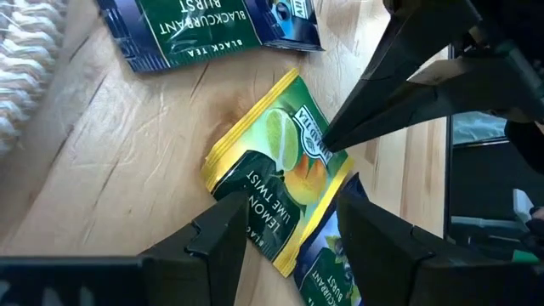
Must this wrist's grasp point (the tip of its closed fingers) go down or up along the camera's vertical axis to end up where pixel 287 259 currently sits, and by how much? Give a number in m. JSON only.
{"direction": "down", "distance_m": 0.028}

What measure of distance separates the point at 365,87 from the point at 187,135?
0.237ft

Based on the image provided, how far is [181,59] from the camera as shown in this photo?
0.09m

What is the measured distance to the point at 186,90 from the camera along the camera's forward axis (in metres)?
0.10

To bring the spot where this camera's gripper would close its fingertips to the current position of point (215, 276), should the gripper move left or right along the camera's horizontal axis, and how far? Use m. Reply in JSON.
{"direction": "left", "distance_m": 0.023}

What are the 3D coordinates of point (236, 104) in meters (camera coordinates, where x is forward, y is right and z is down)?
(0.116, -0.016, -0.021)

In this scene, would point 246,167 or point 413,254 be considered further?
point 246,167

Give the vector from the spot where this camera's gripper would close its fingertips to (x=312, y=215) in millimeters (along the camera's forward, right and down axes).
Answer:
(24, 8, 10)

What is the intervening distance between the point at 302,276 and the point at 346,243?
4.3cm

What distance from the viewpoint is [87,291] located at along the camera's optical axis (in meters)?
0.04

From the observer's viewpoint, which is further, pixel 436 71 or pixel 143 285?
pixel 436 71

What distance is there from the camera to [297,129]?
130 millimetres

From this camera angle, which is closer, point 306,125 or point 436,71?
point 436,71

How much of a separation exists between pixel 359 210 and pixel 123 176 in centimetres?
7.5

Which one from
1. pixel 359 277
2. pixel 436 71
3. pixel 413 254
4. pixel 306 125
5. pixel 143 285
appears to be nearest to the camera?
pixel 143 285

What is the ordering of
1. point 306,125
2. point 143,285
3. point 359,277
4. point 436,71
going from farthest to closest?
point 306,125 > point 436,71 > point 359,277 > point 143,285

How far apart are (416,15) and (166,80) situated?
9.1 centimetres

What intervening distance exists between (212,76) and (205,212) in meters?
0.06

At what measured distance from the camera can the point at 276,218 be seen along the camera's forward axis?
0.12 metres

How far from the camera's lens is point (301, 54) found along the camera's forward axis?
0.479 ft

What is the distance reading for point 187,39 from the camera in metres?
0.10

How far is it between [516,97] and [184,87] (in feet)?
0.40

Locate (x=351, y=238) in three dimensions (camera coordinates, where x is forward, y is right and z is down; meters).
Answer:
(0.092, 0.026, 0.028)

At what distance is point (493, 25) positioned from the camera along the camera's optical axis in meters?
0.09

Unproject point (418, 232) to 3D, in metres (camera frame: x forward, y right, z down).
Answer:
(0.071, 0.038, 0.020)

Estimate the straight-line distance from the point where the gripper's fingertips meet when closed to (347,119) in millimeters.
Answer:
43

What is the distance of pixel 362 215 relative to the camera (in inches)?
3.29
